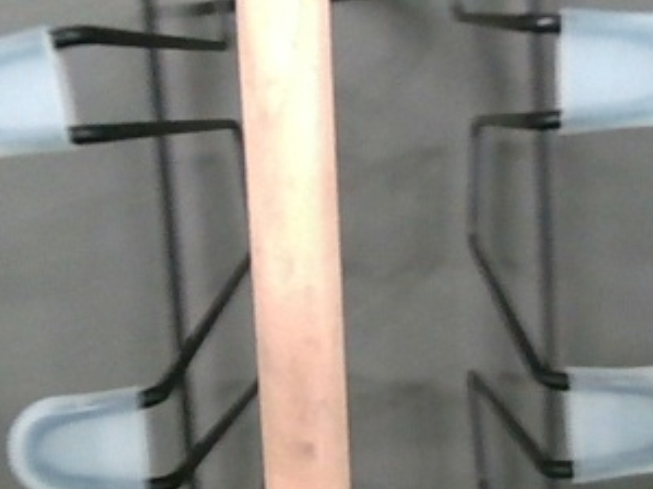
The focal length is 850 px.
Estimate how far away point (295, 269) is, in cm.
12.5
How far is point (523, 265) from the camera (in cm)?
31.9
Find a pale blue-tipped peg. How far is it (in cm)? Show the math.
Location: (627, 64)
Edge pixels: (631, 14), (631, 125)
Span in pixels = 125 - 14 = 111 px
Real span: about 1.8 cm
Depth = focal length * real span / span in pixels = 850 * 1.8 / 111 = 13.8 cm
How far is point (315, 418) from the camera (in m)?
0.128
